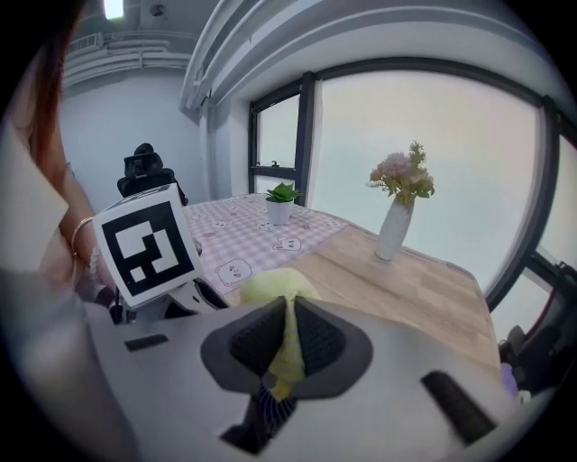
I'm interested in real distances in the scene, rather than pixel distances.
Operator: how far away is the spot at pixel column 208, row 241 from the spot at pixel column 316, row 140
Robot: roughly 44.3 inches
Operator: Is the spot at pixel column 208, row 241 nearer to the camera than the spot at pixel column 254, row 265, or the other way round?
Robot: The spot at pixel column 254, row 265 is nearer the lens.
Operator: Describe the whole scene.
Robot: A gripper with dark, textured fingertips reaches toward a wooden table and holds something pale yellow and soft. On the table are a checkered cloth, a small potted green plant and a white vase of flowers. Large dark-framed windows stand behind it, and a cube with a black-and-white marker is on the left.
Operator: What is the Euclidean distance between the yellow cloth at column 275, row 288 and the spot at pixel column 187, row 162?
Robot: They're about 103.7 inches apart.
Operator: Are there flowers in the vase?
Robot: Yes, there are.
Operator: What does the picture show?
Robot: A fisheye view from a gripper holding a soft yellow item at a wooden table with plants, beside large windows.
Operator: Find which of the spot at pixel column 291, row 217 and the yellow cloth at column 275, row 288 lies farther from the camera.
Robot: Looks like the spot at pixel column 291, row 217.
